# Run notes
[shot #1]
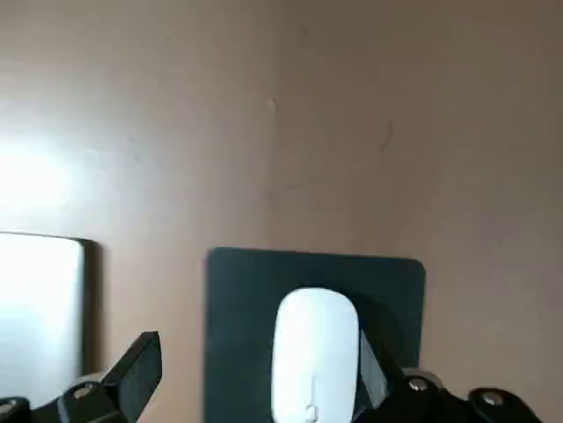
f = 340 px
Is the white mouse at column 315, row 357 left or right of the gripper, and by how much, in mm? right 31
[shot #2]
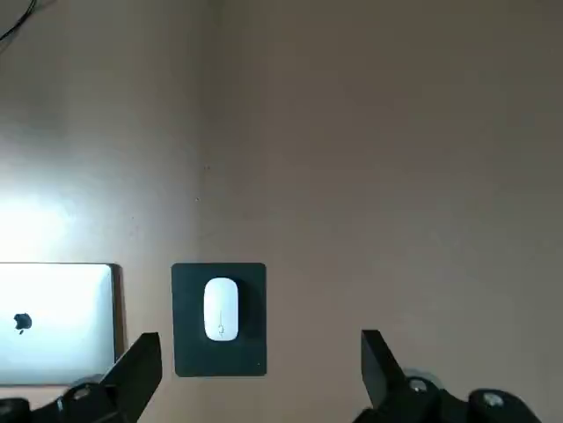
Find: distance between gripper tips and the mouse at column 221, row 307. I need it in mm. 432
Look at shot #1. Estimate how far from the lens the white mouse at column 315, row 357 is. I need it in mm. 233
